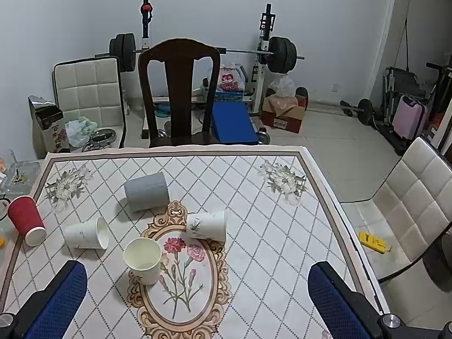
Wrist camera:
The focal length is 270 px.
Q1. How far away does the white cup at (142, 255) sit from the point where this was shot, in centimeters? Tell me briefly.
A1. The range from the camera to the white cup at (142, 255) is 49 centimeters.

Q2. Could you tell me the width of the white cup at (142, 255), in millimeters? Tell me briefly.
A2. The true width of the white cup at (142, 255) is 68 millimeters.

